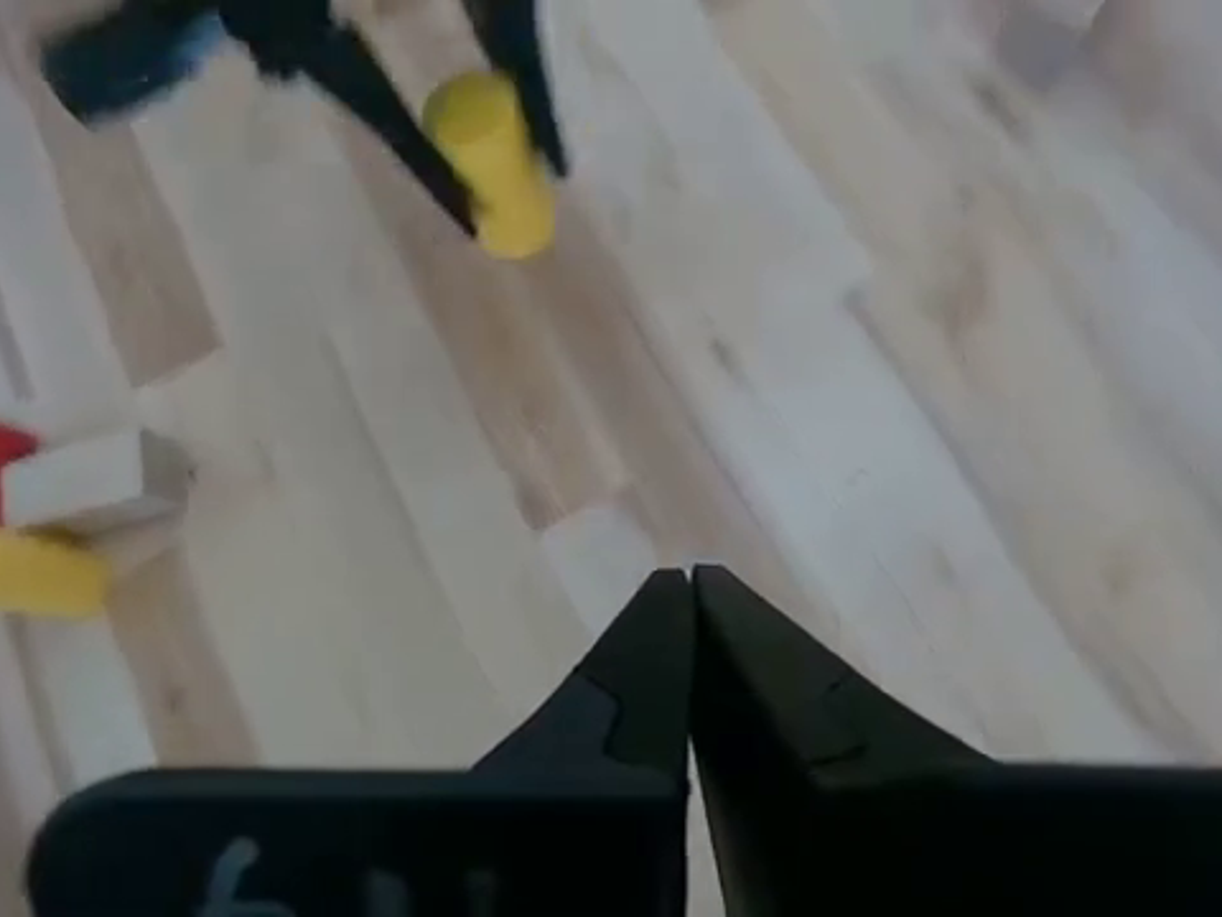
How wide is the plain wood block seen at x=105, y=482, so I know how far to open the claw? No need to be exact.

about 39 mm

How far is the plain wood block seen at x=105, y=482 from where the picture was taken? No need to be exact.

about 327 mm

